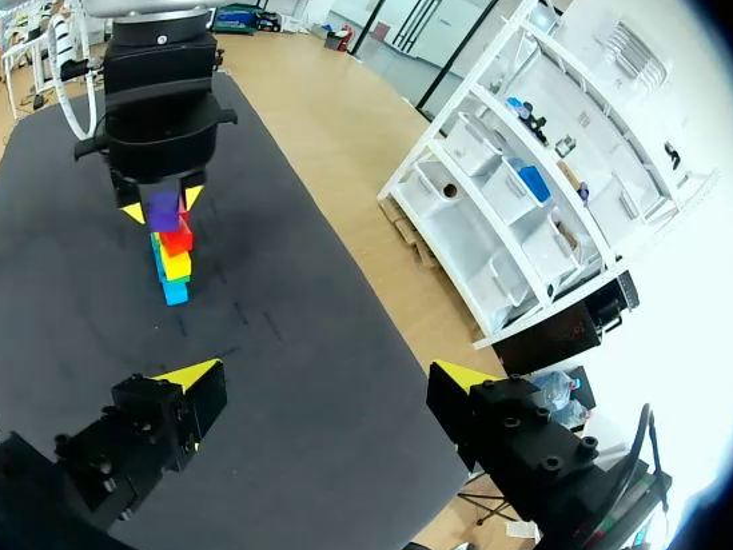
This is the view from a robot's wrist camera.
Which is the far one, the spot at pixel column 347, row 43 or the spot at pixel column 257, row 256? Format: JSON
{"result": "spot at pixel column 347, row 43"}
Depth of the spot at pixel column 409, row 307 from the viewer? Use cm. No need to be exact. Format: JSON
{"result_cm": 147}
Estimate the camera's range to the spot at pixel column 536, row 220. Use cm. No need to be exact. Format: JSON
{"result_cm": 133}
